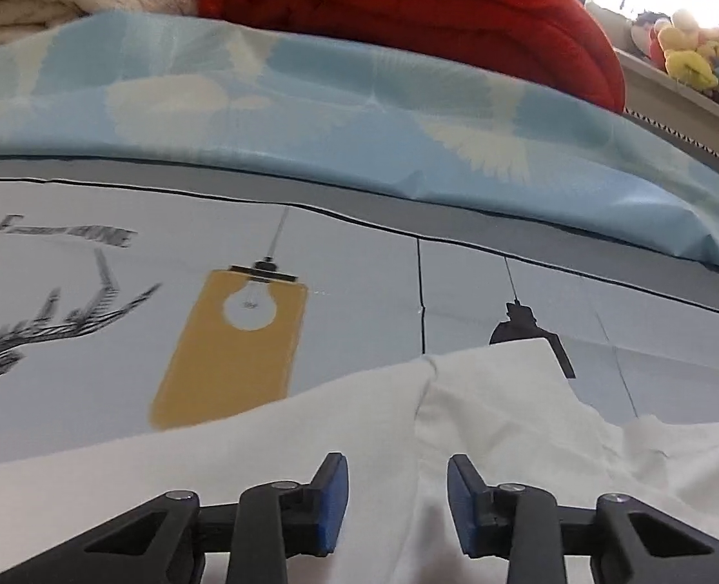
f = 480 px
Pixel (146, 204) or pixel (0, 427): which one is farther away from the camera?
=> Pixel (146, 204), by depth.
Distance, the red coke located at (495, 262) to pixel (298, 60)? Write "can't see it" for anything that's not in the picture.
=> can't see it
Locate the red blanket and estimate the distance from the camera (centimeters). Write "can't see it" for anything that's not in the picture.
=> (413, 2), 47.8 centimeters
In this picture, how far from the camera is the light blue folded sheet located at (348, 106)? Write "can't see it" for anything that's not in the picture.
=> That's 46.9 centimeters.
